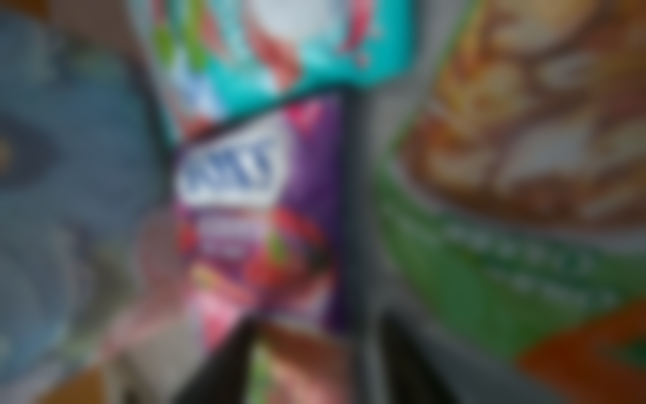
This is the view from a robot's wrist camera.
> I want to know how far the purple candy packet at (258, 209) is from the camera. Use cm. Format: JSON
{"result_cm": 9.8}
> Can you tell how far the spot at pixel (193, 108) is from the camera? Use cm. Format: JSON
{"result_cm": 12.0}
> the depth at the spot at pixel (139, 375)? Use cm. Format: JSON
{"result_cm": 36.4}
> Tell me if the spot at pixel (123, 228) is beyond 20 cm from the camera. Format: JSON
{"result": false}
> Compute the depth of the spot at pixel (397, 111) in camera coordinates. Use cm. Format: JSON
{"result_cm": 8.5}
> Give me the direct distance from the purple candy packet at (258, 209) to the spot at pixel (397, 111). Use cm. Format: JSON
{"result_cm": 6.7}
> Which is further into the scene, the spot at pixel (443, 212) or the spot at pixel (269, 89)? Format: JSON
{"result": "spot at pixel (269, 89)"}
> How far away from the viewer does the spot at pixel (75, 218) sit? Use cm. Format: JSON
{"result_cm": 12.2}
